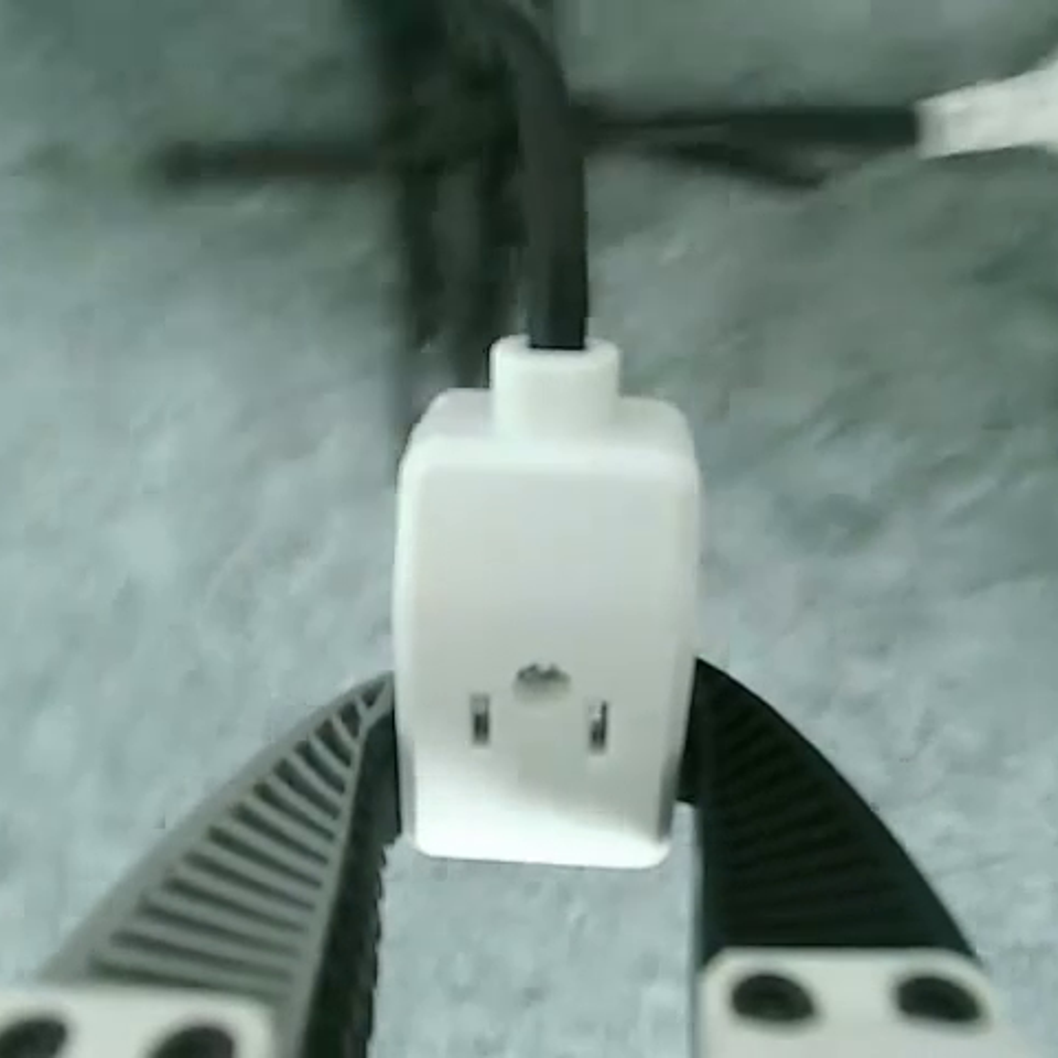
Do you know how wide the white socket block is? Give it in cm. Return JSON.
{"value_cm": 3}

The white socket block — real length? Give it in cm. Return JSON.
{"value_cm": 6}

